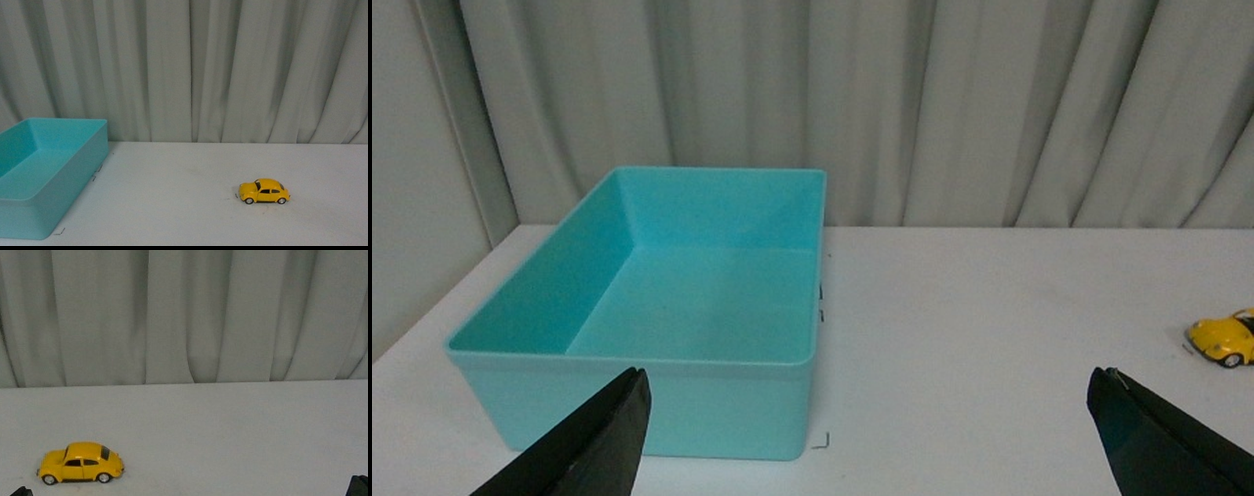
Depth-wise, along the approach, the toy located at <80, 462> lies in front of the fingers by 0.28 m.
Taken left-right from the claw, the toy located at <80, 462> is located 0.08 m to the left.
